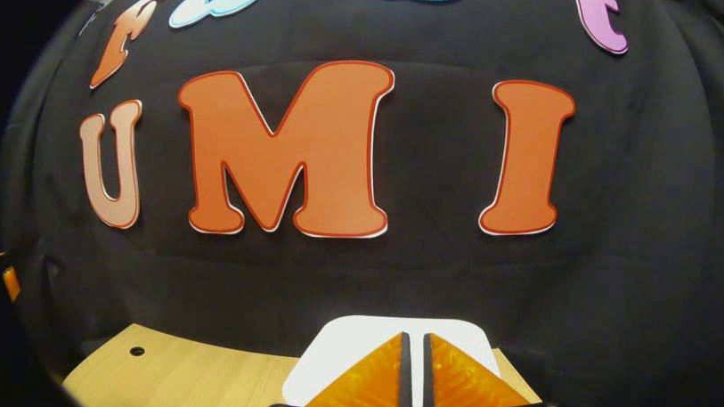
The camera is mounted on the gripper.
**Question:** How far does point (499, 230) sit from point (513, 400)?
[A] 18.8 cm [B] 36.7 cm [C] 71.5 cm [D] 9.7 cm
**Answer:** B

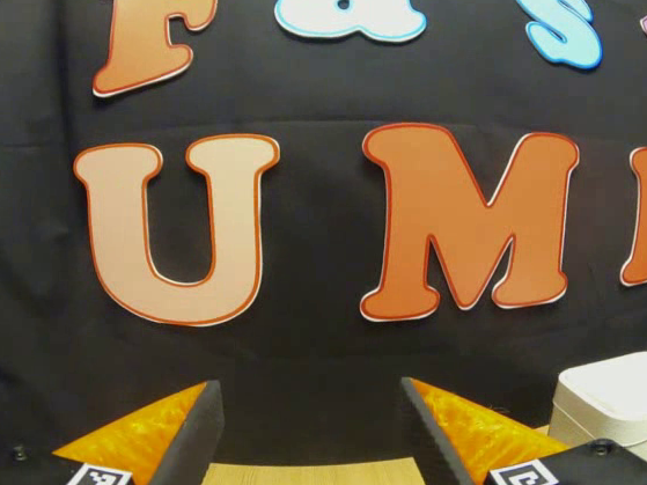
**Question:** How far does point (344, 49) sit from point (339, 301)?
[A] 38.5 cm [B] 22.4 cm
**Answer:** B

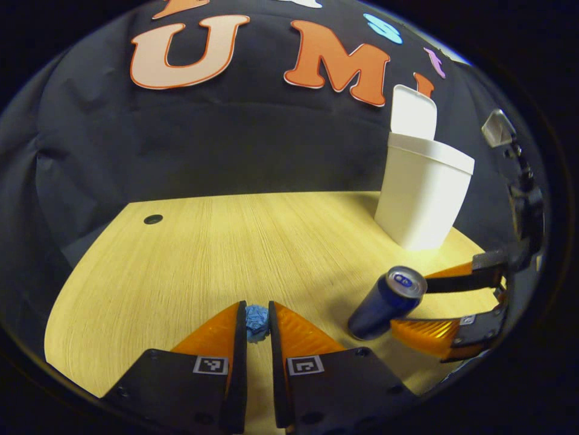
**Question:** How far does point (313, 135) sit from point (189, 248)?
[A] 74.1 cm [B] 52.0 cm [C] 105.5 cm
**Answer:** B

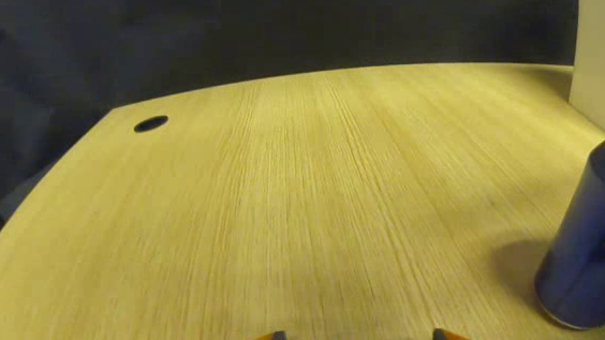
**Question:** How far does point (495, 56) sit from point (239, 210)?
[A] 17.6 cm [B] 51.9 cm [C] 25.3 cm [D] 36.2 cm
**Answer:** B

